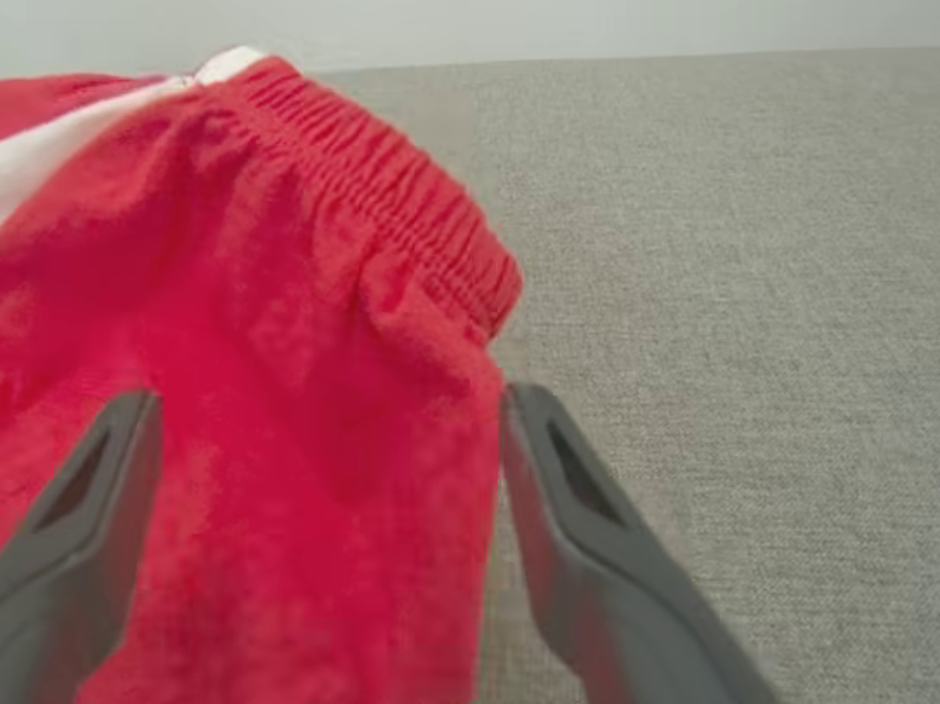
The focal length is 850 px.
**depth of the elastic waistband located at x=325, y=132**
15.0 cm

